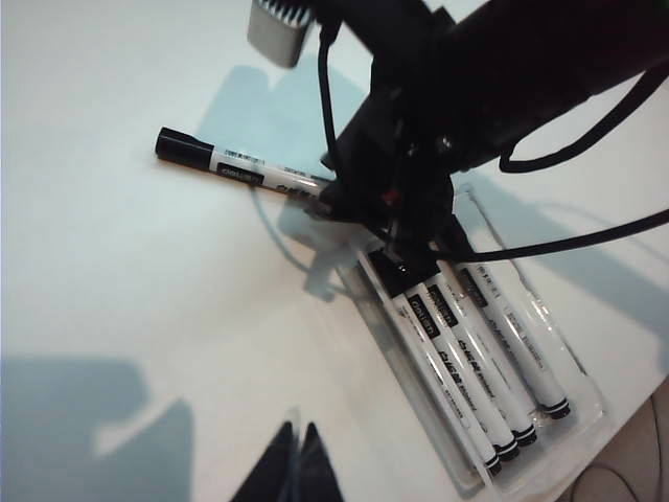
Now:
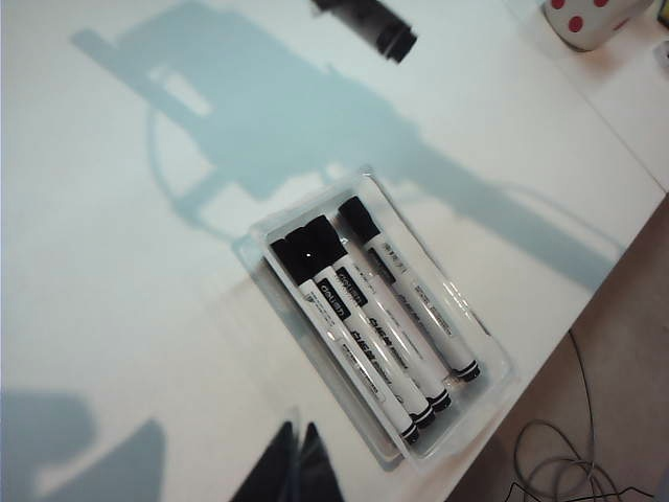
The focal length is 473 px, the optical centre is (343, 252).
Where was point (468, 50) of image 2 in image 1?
hidden
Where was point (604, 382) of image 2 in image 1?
out of view
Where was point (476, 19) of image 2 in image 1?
hidden
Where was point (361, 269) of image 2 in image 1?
[453, 289]
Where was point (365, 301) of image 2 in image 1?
[455, 322]
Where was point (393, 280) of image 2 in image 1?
[485, 304]
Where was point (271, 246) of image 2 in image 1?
[368, 255]
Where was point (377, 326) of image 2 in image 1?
[466, 350]
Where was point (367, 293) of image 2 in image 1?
[458, 314]
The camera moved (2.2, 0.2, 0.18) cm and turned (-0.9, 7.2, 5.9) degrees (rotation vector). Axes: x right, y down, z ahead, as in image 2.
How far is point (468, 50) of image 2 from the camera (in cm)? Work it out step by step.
In image 1: hidden, so can't triangulate
Depth by eye ≈ 46.1 cm
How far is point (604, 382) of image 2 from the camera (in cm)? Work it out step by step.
In image 1: out of view, so can't triangulate
Depth by eye ≈ 138.5 cm
